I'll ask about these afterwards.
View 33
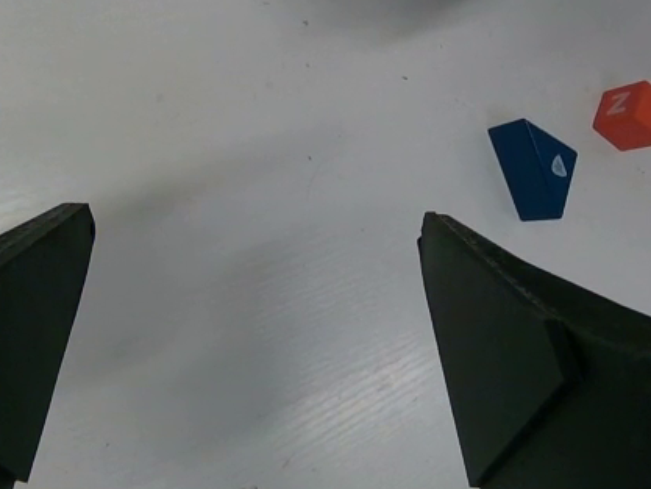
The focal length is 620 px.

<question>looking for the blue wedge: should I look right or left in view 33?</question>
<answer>Right.</answer>
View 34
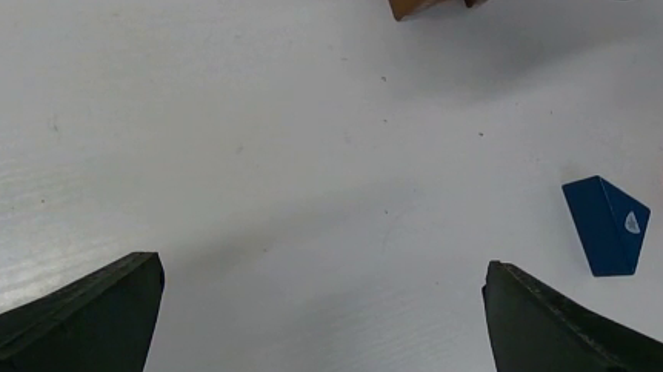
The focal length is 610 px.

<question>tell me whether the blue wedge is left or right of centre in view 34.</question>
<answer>Right.</answer>
